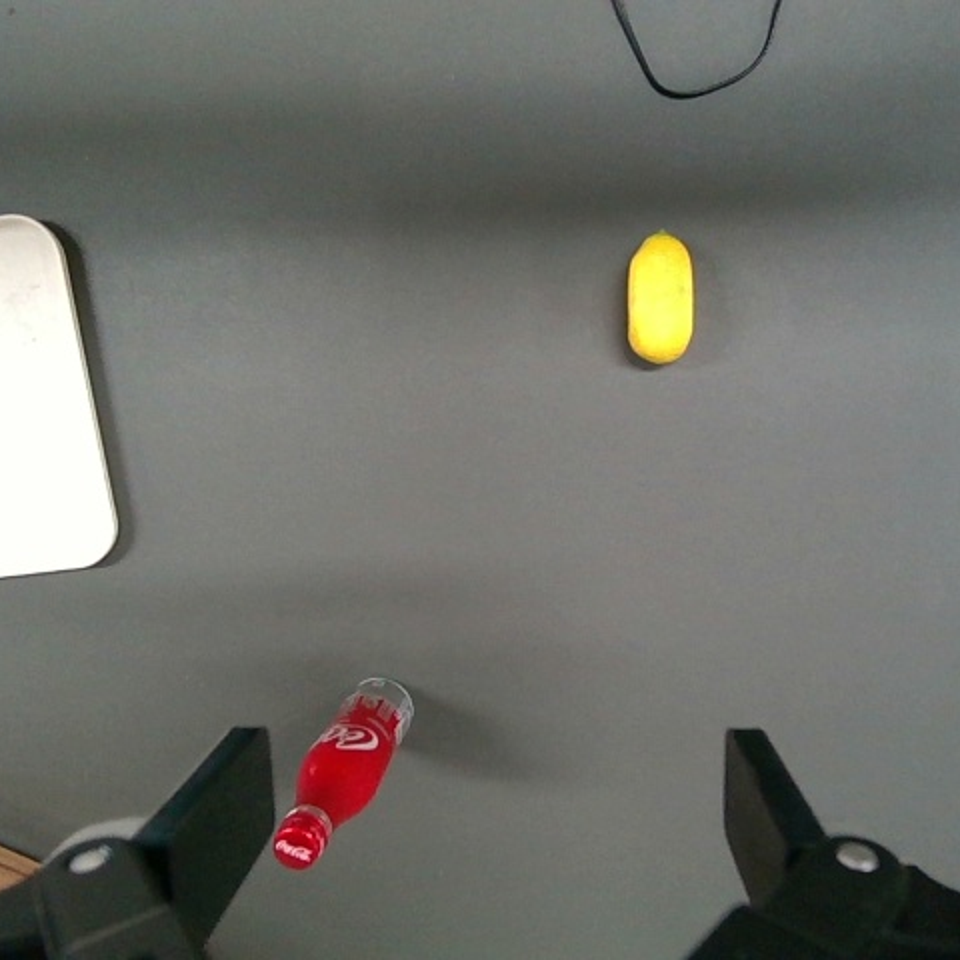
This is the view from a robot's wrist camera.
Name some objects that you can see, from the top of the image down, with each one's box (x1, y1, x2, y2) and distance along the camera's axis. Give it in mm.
yellow oblong object: [628, 232, 694, 364]; 512 mm
red soda bottle: [272, 678, 414, 870]; 487 mm

